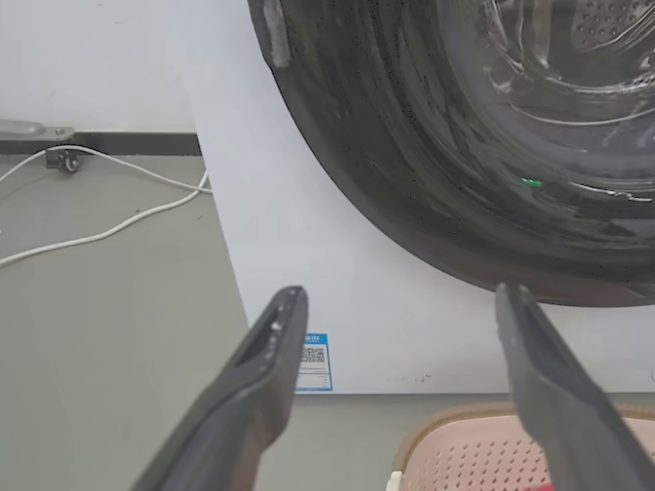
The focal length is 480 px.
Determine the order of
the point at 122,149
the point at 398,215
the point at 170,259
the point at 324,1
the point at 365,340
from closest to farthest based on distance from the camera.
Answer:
1. the point at 324,1
2. the point at 398,215
3. the point at 365,340
4. the point at 170,259
5. the point at 122,149

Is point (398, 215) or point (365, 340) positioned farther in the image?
point (365, 340)

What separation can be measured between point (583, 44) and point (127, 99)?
93.7 cm

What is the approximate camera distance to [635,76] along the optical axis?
0.323 m

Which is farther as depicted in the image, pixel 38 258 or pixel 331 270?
pixel 38 258

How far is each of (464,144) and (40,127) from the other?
3.367 ft

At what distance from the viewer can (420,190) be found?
1.080ft

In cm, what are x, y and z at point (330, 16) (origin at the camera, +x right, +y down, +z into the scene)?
(0.2, -12.3, 26.3)

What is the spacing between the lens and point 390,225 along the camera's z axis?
34.7cm

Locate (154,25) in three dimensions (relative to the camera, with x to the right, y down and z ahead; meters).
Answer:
(-0.305, -0.393, 0.931)

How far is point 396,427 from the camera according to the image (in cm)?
55.9

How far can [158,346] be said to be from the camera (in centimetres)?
70.3

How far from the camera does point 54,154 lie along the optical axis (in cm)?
108.0

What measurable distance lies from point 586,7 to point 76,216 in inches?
35.96

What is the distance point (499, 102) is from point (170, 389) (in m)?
0.537

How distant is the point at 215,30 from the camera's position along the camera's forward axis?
0.301 meters

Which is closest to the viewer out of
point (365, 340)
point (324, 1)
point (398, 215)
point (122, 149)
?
point (324, 1)

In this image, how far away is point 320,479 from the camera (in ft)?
1.730

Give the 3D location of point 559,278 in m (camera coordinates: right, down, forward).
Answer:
(0.186, 0.026, 0.361)

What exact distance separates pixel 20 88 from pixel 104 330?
596mm

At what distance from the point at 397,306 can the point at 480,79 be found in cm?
22.3

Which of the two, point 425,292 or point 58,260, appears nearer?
point 425,292

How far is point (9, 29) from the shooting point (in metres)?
0.963
